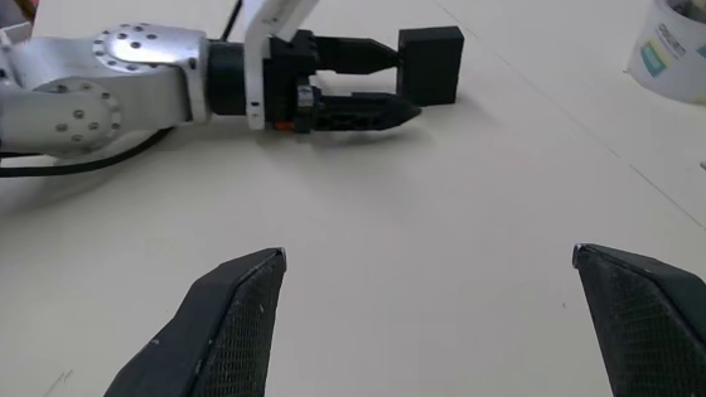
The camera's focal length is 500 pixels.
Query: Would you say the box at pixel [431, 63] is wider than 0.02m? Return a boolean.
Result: true
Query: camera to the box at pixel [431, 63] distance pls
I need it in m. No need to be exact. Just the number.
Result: 0.36
